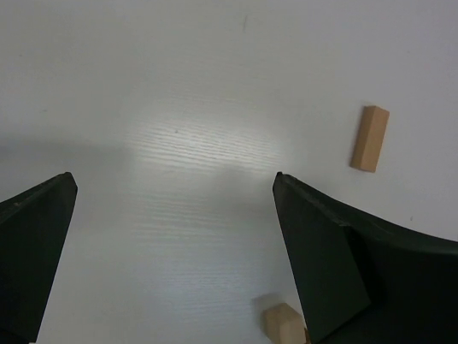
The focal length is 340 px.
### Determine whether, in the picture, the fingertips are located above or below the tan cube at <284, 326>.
above

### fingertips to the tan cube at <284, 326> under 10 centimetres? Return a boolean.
false

